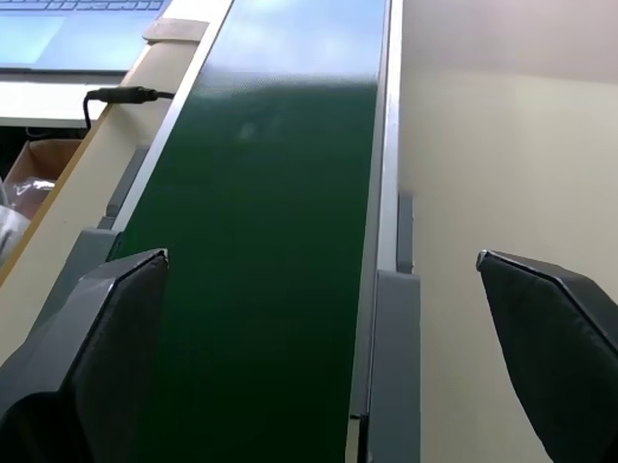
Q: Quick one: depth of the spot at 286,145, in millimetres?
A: around 170 millimetres
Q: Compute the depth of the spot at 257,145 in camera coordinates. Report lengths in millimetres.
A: around 171 millimetres
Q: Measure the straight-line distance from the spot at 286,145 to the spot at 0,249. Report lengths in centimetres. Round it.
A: around 38 centimetres
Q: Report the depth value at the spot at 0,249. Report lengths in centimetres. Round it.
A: around 42 centimetres
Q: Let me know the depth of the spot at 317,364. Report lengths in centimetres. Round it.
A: around 12 centimetres
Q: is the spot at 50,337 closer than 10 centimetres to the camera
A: yes
